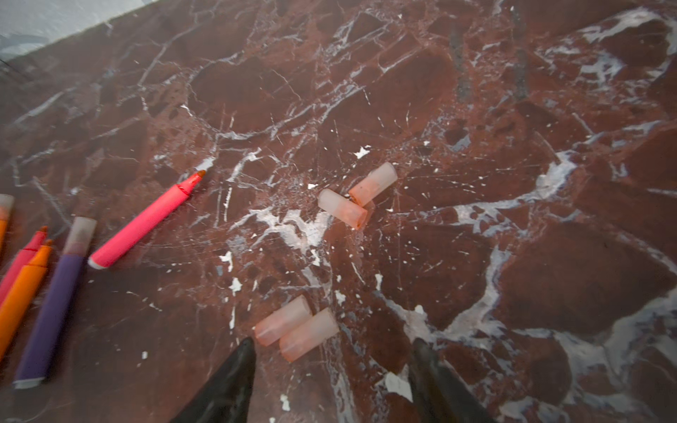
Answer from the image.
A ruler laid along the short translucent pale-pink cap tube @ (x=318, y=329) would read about 3.8 centimetres.
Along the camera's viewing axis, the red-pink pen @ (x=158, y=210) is 21.7 centimetres out.
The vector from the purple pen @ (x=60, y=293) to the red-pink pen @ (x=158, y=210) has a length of 10.6 centimetres.
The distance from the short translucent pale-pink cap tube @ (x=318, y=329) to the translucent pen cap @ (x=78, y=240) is 25.4 centimetres.
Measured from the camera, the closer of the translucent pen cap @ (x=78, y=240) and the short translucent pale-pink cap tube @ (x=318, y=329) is the short translucent pale-pink cap tube.
